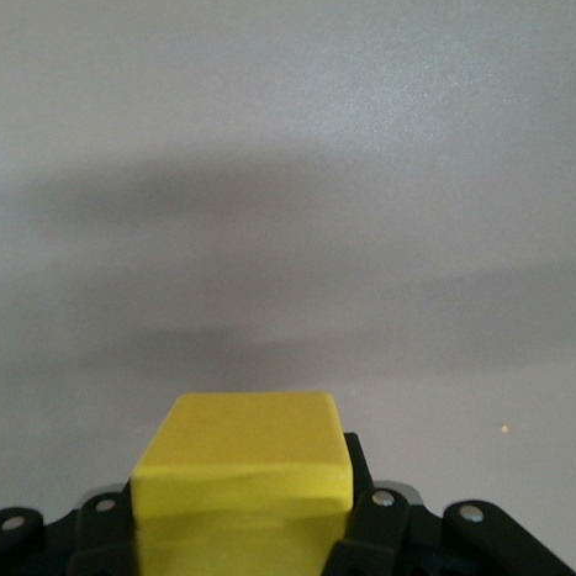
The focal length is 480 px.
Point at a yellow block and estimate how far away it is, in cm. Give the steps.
Pixel: (242, 482)
Edge pixels: (132, 484), (352, 484)
Size in pixels = 352 - 132 = 220 px
Actual size: about 5.0 cm
Depth = focal length * actual size / size in pixels = 480 * 5.0 / 220 = 10.9 cm
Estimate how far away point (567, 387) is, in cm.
26.2
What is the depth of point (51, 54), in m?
0.218
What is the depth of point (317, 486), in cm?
10.7
